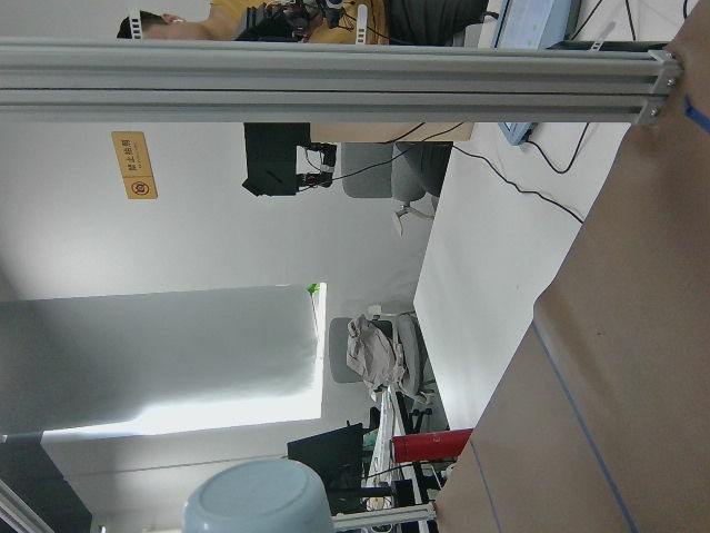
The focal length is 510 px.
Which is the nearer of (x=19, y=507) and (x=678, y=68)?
(x=678, y=68)

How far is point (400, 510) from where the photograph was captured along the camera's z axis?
133.5 cm

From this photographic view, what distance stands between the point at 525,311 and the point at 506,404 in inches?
8.40

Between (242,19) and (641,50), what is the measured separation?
797mm

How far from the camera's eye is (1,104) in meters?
0.409

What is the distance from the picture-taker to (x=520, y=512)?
0.881 metres

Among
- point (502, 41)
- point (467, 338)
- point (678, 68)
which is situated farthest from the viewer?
point (467, 338)

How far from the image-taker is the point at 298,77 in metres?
0.436

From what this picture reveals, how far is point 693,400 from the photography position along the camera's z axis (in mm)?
501

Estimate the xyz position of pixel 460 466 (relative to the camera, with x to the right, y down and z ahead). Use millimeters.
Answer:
(237, 450, 1157)

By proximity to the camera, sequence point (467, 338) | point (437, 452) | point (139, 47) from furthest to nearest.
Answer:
point (467, 338), point (437, 452), point (139, 47)

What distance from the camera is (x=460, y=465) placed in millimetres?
1156

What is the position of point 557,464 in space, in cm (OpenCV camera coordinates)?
(29.9, 29.2, 75.8)

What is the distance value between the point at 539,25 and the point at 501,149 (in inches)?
10.98

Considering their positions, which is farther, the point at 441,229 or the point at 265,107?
the point at 441,229

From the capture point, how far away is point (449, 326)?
1485mm

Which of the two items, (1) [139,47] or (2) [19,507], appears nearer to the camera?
(1) [139,47]

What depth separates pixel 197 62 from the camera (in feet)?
1.360

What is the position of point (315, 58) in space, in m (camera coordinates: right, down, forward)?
(-0.033, -0.172, 0.425)

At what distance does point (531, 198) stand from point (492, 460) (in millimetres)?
507

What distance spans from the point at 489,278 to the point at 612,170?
624 millimetres

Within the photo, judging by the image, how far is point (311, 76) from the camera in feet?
1.437

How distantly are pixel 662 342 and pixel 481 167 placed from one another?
0.738m
